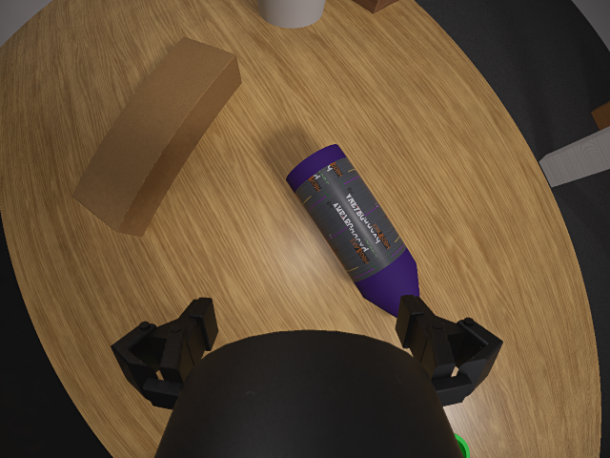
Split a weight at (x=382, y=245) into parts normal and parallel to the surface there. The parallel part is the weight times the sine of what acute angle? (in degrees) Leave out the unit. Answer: 5
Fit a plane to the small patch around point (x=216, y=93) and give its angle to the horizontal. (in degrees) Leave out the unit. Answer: 90
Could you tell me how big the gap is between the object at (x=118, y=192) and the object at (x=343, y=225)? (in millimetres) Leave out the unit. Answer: 107
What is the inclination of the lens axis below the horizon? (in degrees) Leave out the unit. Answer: 82
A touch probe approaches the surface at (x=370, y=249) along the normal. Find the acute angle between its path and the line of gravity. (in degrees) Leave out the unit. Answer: 16
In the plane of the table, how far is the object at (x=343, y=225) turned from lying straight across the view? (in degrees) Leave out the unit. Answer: 56
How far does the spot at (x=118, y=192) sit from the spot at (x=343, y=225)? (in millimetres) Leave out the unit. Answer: 202
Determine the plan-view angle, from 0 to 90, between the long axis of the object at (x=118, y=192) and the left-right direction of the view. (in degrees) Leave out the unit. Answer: 61
